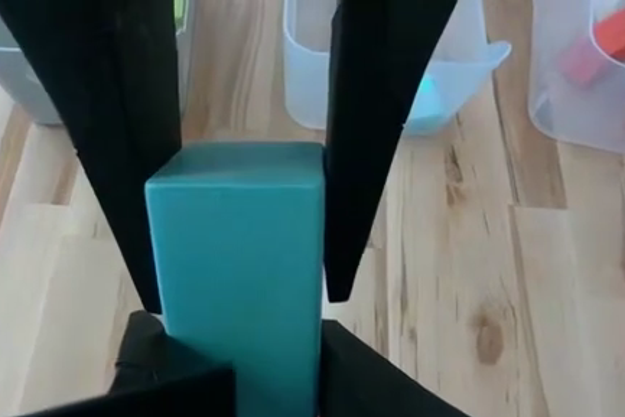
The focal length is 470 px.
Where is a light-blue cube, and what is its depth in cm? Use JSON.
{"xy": [234, 195], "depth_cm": 7.2}
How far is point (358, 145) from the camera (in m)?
0.073
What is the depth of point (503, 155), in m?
0.337
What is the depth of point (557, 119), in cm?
33.4
